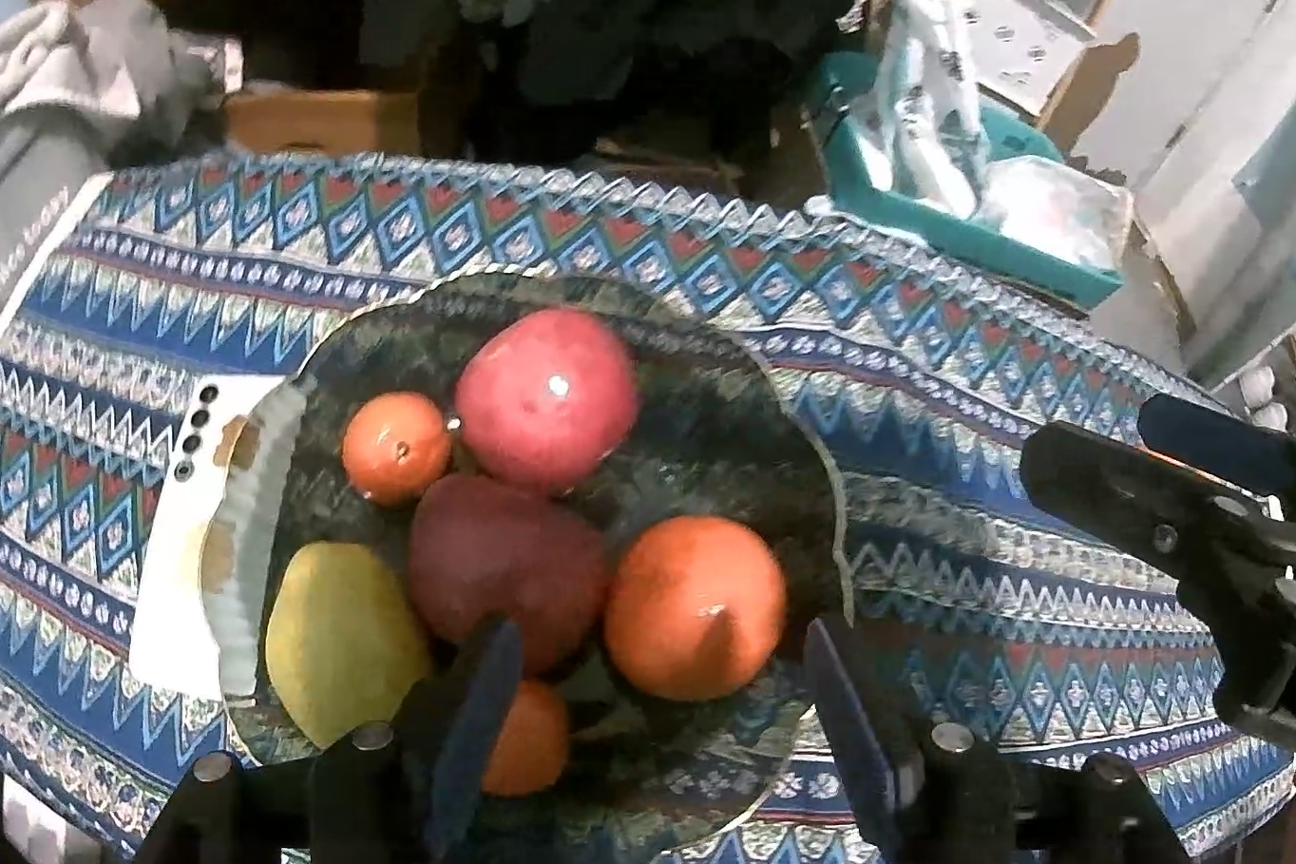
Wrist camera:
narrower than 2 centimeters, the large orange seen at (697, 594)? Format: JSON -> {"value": false}
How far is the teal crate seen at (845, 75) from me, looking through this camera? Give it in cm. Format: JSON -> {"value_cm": 47.8}
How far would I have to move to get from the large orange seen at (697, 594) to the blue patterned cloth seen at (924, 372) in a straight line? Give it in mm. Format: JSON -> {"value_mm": 207}
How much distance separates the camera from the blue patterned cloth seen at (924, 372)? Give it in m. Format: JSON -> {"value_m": 0.302}
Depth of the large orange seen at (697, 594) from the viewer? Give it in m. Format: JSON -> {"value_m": 0.180}
